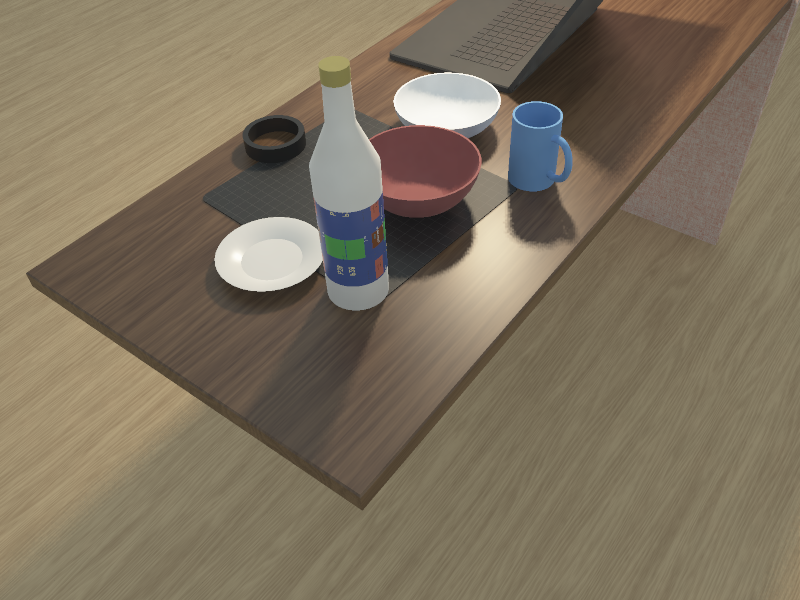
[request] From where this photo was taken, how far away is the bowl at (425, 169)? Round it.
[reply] About 109 cm.
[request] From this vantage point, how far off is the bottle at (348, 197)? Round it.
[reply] About 80 cm.
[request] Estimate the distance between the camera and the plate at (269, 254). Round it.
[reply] About 99 cm.
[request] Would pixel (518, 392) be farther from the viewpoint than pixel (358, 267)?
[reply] Yep.
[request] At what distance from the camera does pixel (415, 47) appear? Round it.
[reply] About 135 cm.
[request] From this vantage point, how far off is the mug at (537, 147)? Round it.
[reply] About 101 cm.
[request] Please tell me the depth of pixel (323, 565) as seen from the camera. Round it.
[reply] About 136 cm.
